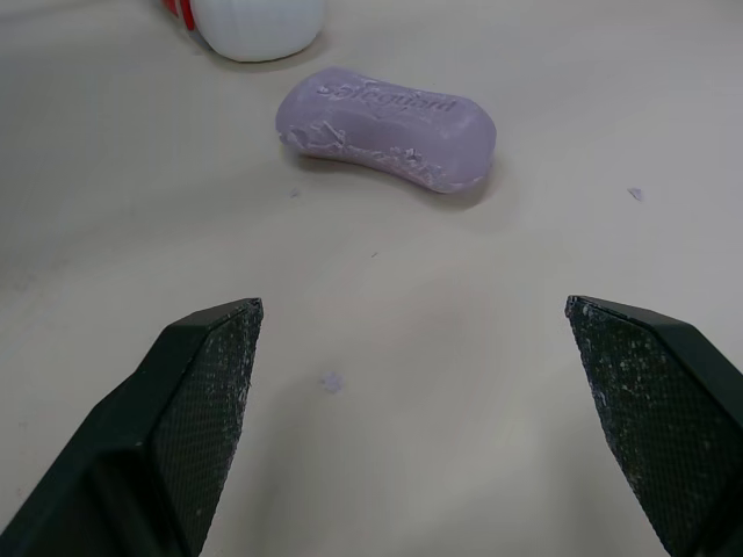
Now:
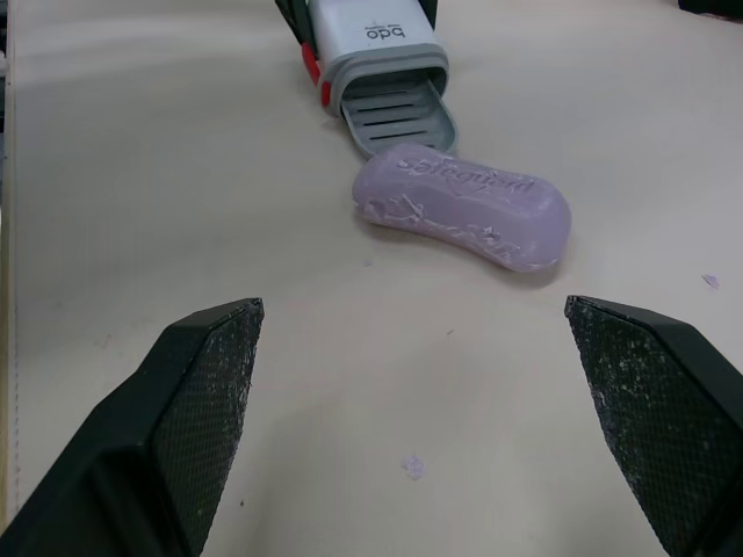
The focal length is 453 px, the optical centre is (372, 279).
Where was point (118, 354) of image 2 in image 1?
[37, 297]
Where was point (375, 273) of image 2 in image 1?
[303, 204]
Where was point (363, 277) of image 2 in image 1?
[291, 209]
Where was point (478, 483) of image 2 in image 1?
[394, 393]
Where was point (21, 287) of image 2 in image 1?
out of view
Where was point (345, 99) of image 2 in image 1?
moved
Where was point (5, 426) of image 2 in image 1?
out of view
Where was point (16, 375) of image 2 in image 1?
out of view
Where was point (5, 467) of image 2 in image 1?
out of view
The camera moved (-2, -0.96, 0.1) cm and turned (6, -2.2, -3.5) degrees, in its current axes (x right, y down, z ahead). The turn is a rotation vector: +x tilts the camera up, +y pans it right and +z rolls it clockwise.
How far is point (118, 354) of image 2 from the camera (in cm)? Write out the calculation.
In image 1: (37, 297)
Lens distortion: small
With the camera's turn undone = (37, 297) rotated by (-6, 2.2, 3.5) degrees = (59, 324)
Disparity in x = 59 − 118 = -59 px
Pixels from centre = 59 − 372 = -313 px
Depth = (focal length × move right − pixels from centre × move ahead) / disparity = (453 × (-2) − (-313) × 0.1) / (-59) = (-906 − (-31.3)) / (-59) = -874.7 / (-59) = 14.8 cm
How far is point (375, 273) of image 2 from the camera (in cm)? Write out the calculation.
In image 1: (303, 204)
Lens distortion: small
With the camera's turn undone = (303, 204) rotated by (-6, 2.2, 3.5) degrees = (325, 249)
Disparity in x = 325 − 375 = -50 px
Pixels from centre = 325 − 372 = -47 px
Depth = (focal length × move right − pixels from centre × move ahead) / disparity = (453 × (-2) − (-47) × 0.1) / (-50) = (-906 − (-4.7)) / (-50) = -901.3 / (-50) = 18.0 cm
